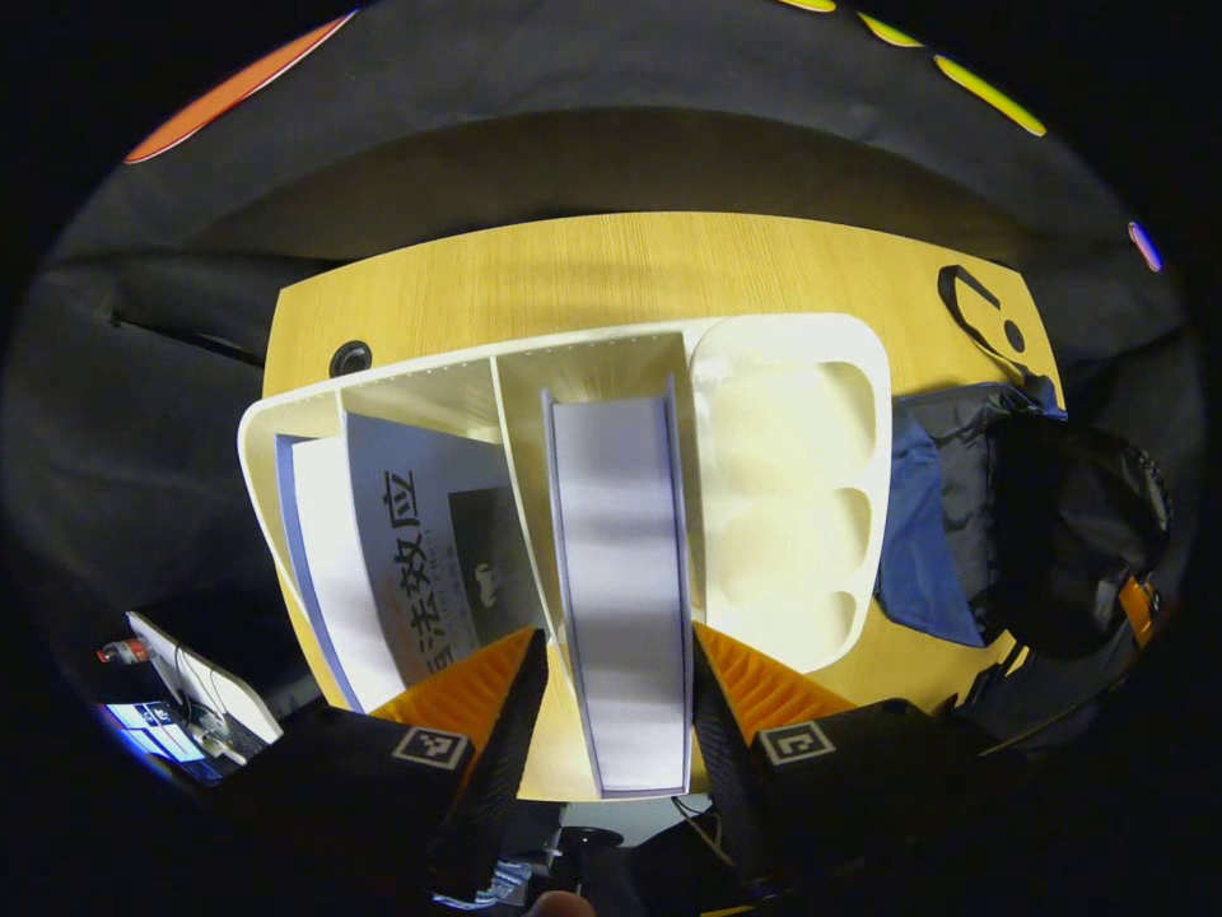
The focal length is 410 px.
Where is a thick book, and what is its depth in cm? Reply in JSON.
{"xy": [620, 573], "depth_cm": 11.9}
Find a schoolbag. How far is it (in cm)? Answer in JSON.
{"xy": [926, 535], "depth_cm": 31.8}
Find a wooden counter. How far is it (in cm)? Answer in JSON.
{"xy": [595, 274], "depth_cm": 31.1}
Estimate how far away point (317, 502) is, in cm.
10.0
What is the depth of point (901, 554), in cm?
32.0
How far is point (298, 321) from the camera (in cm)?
30.1
